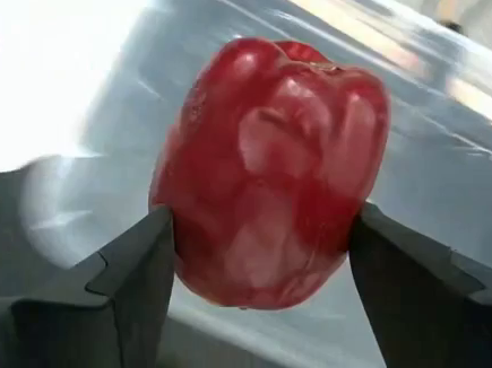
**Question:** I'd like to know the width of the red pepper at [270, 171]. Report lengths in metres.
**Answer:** roughly 0.06 m

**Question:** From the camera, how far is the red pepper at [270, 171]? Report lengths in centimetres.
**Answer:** I'd say 9 cm.

